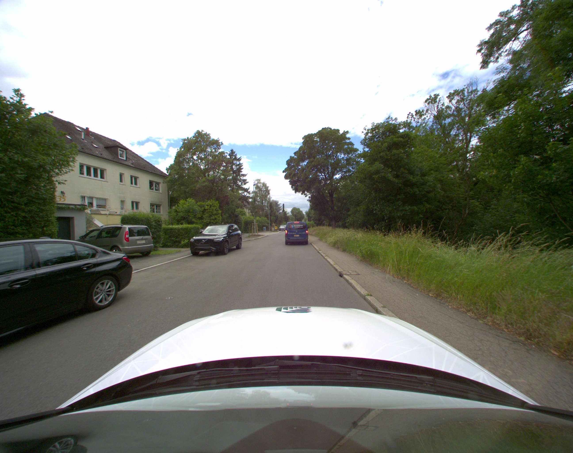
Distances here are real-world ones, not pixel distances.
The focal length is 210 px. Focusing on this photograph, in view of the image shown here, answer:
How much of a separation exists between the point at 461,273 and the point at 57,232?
1393cm

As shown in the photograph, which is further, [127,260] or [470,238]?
[470,238]

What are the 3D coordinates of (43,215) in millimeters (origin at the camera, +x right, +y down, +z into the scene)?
(-9720, -372, 8436)

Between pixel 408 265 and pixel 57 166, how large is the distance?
1371 cm

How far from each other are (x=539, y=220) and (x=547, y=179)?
5.47 m

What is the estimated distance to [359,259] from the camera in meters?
8.79

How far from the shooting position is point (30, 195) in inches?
330

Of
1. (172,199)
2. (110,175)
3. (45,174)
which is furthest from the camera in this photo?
(172,199)

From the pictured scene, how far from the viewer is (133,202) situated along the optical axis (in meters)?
24.9

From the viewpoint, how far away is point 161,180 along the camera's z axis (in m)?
29.2

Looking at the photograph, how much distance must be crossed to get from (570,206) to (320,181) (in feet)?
90.0

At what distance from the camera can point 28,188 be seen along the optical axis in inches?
314

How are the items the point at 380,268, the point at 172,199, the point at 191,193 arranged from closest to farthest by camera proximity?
the point at 380,268 → the point at 191,193 → the point at 172,199

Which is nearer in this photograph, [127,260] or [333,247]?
[127,260]

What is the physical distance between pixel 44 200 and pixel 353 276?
12.4m

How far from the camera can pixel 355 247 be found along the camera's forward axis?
33.8ft

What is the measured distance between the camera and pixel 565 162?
7.19 m

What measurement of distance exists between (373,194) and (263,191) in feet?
182

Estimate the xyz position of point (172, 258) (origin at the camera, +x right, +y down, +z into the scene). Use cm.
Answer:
(-581, 161, 1057)

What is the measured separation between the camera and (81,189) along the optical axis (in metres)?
19.5

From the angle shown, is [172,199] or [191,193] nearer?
[191,193]

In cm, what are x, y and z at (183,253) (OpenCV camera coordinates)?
(-632, 162, 1261)

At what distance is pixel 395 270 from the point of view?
615cm
